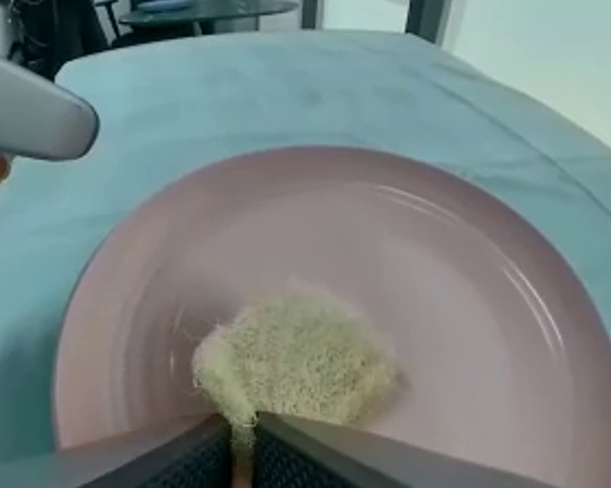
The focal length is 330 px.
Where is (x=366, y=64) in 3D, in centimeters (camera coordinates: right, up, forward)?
(10.4, 28.4, 49.6)

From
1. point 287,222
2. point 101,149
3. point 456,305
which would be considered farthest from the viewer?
point 101,149

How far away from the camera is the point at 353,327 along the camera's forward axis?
144mm

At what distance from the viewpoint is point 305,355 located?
132mm

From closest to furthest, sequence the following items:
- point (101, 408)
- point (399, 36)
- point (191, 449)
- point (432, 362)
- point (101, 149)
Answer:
point (191, 449) < point (101, 408) < point (432, 362) < point (101, 149) < point (399, 36)

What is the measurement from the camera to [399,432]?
13.7 centimetres

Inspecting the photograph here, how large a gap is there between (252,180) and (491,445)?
19.9 centimetres

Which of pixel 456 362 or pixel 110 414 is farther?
pixel 456 362

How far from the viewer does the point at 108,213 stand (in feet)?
0.692

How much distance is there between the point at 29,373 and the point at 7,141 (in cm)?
12.4

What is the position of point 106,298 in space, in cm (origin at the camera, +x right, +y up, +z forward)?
(-8.9, -2.5, 13.0)

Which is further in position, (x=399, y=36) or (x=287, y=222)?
(x=399, y=36)

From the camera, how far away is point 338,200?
22.7 centimetres

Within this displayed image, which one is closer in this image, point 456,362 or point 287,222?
point 456,362

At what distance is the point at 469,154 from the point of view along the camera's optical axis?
31.7 cm

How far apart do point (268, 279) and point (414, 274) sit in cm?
8.9

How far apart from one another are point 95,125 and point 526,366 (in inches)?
9.06

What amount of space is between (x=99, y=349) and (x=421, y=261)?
18.4cm

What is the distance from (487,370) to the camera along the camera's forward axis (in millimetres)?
161

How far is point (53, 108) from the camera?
0.276ft

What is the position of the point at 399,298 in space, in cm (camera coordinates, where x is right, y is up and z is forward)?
(5.4, -3.1, 18.8)

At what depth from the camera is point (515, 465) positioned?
0.400ft

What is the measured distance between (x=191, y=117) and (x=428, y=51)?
1.810 feet
